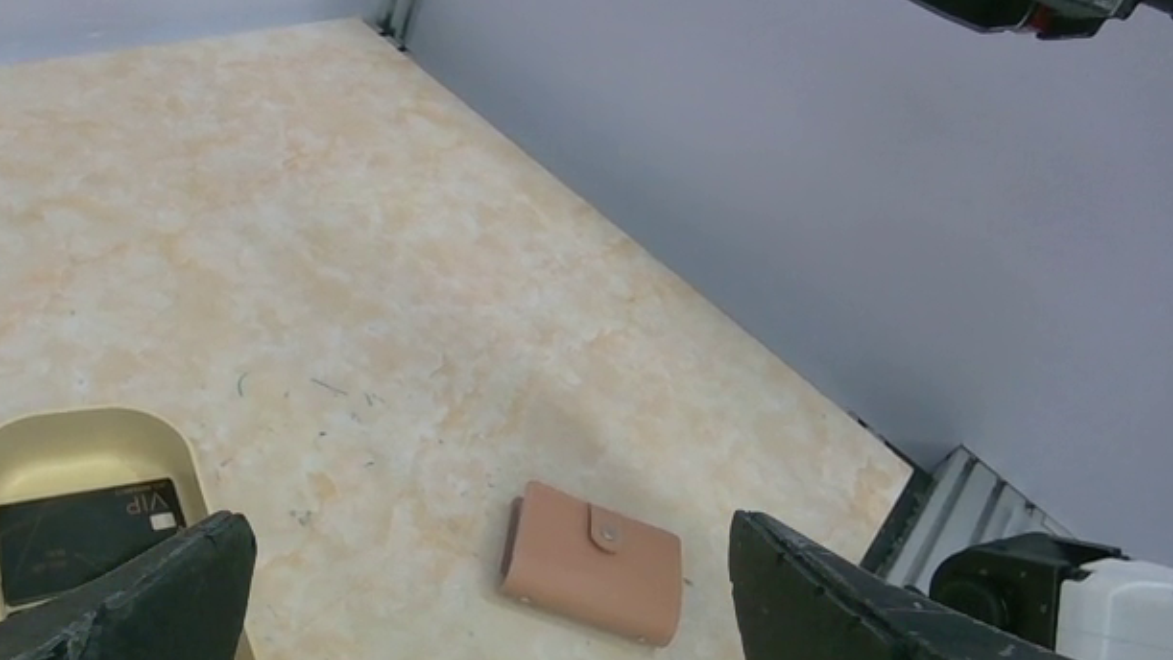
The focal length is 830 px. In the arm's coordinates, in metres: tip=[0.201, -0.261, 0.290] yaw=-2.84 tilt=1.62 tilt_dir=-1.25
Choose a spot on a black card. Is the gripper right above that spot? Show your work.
Black card: at (73, 538)
Going straight down, the gripper lands: below the image
Gap right in the image ≈ -0.125 m
Gap up in the image ≈ 0.146 m
Image right, in the arm's axes = (cos(yaw), sin(yaw)) = (cos(-2.84), sin(-2.84)) = (-0.955, -0.297)
Image up, in the arm's axes = (-sin(yaw), cos(yaw)) = (0.297, -0.955)
Move = gap right × image right + gap up × image up = -0.125 × (-0.955, -0.297) + 0.146 × (0.297, -0.955) = (0.163, -0.102) m
Target = tip + move = (0.201, -0.261) + (0.163, -0.102) = (0.364, -0.363) m
Length of the move = √(0.163² + (-0.102)²) = 0.192 m
Lined up (within 0.02 m)? 0.192 ≥ 0.02, so no
